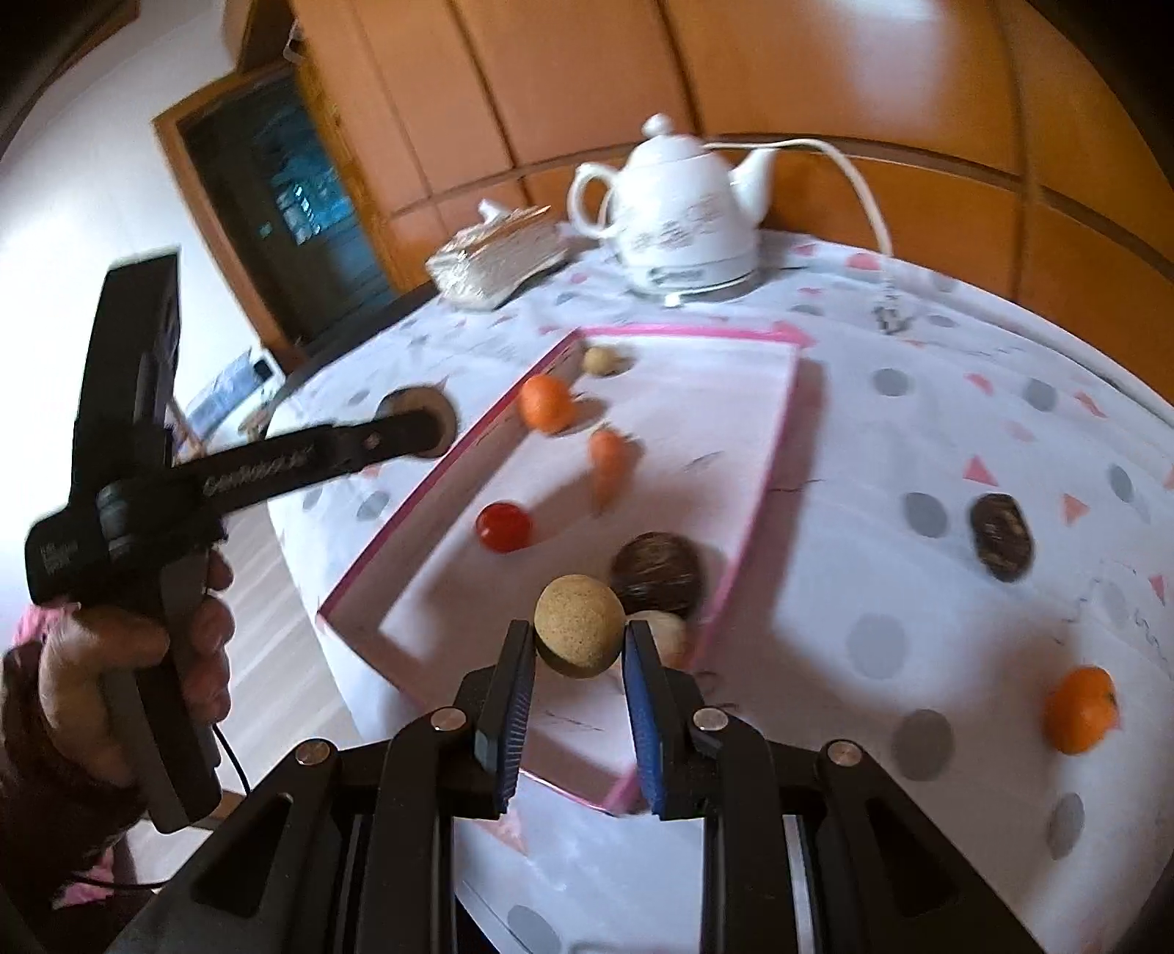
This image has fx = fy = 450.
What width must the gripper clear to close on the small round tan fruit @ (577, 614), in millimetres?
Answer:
I'd estimate 23 mm.
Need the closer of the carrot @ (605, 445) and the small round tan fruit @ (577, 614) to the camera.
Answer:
Going with the small round tan fruit.
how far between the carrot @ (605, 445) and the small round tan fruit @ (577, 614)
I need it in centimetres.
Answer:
Approximately 15.8 cm.
